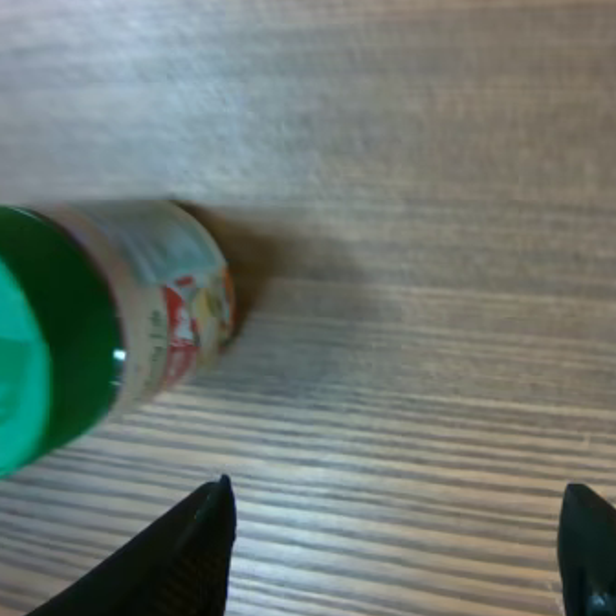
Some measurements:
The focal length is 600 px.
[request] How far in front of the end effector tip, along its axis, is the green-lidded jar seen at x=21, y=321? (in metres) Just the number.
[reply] 0.041
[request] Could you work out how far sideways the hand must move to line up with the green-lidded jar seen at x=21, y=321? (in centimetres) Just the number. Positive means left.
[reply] 8.1
